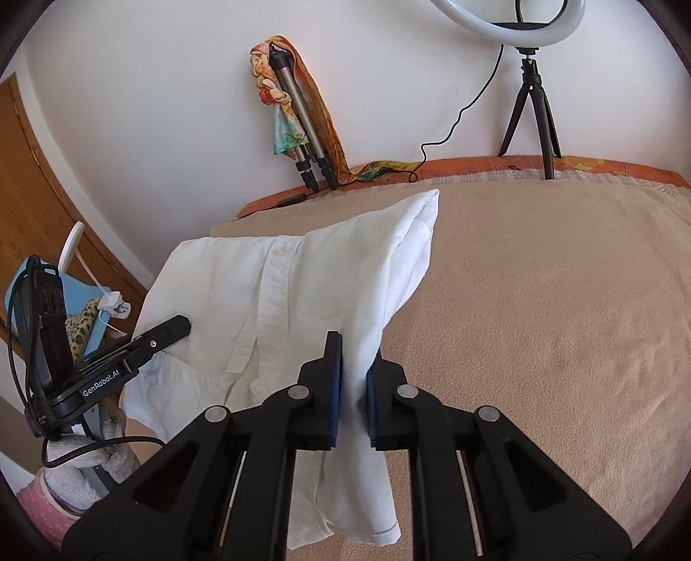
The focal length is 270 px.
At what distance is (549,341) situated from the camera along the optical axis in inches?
6.37

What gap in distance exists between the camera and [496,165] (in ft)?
1.244

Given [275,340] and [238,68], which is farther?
[238,68]

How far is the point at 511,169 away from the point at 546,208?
5.36 inches

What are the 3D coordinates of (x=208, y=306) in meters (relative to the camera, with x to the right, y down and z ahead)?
(-0.107, 0.025, 0.188)

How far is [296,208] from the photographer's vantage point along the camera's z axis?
497 mm

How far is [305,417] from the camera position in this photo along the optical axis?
69 mm

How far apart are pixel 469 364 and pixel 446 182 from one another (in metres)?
0.300

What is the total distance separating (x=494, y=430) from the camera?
56 millimetres

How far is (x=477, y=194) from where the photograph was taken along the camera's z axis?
0.327 meters

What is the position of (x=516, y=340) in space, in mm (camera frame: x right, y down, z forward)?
(134, 53, 176)

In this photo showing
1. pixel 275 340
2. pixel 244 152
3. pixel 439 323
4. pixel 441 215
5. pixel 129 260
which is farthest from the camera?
pixel 129 260

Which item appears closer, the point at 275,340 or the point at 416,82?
the point at 275,340

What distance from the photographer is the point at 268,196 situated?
2.156ft

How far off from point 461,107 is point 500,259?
0.299m

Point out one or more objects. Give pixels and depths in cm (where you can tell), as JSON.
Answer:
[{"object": "shirt", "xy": [303, 294]}, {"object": "light knit glove", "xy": [77, 466]}, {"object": "blanket", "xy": [539, 301], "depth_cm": 18.9}]

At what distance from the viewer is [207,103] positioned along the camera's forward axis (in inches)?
18.95

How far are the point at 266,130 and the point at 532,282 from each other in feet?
1.853
